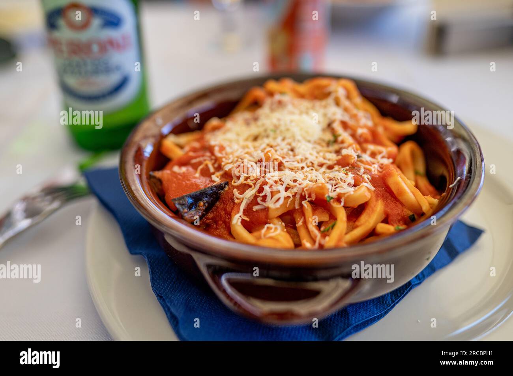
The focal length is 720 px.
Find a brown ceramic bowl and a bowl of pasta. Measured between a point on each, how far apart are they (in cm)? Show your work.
Brown ceramic bowl: at (299, 268), depth ≈ 28.8 cm
Bowl of pasta: at (302, 189), depth ≈ 33.3 cm
Offset across the image ≈ 3.2 cm
Depth offset = 33.3 - 28.8 = 4.5 cm
Total distance = √(offset across the image² + depth offset²) = √(3.2² + 4.5²) = 5.5 cm
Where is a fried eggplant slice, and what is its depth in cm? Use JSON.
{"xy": [199, 201], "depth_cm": 34.0}
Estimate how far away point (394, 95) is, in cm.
40.7
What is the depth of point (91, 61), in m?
0.45
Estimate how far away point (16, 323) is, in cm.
33.3
